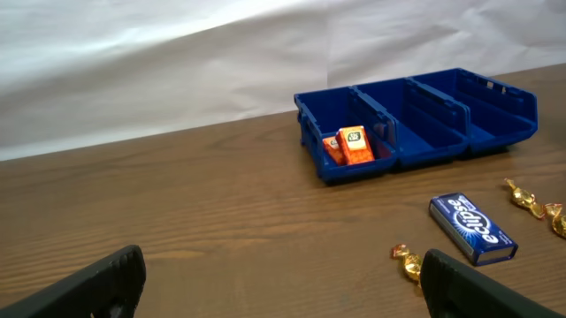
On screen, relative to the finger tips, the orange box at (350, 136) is higher.
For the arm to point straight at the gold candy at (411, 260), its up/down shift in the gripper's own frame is 13.0 cm down.
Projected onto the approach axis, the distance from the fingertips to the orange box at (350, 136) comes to 30.5 cm.
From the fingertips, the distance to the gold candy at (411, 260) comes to 22.2 cm.
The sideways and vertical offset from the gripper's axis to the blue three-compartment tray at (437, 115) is 21.3 cm right and 5.4 cm down.
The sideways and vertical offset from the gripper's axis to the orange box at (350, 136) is 8.2 cm right and 7.5 cm down.
